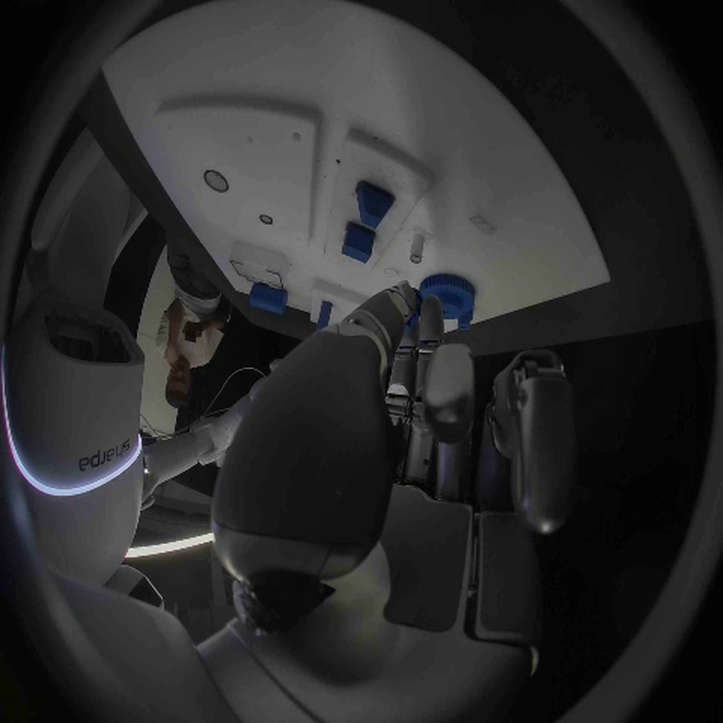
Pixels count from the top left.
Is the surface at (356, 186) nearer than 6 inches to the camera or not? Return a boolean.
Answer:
true
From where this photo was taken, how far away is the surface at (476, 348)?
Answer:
13.9 inches
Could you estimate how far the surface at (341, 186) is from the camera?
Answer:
4.4 inches
